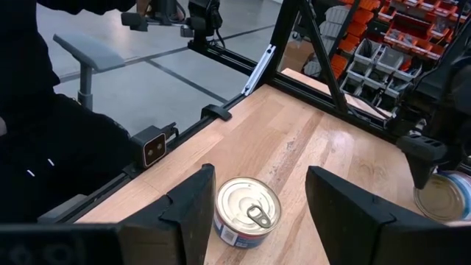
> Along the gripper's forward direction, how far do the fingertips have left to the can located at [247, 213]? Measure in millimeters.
That'd be 139 millimeters.
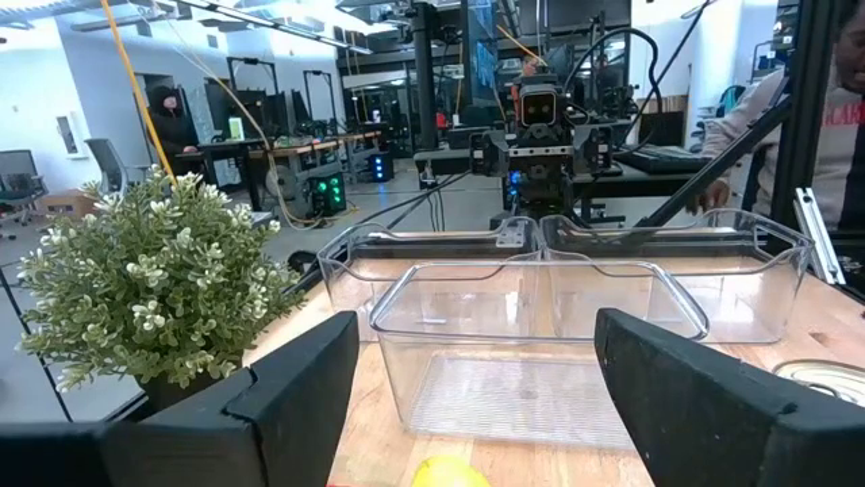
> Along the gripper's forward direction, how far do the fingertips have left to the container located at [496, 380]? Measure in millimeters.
That'd be 250 millimeters.
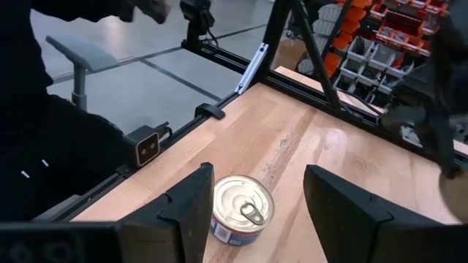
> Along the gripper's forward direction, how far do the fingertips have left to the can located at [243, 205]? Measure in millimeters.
That'd be 147 millimeters.
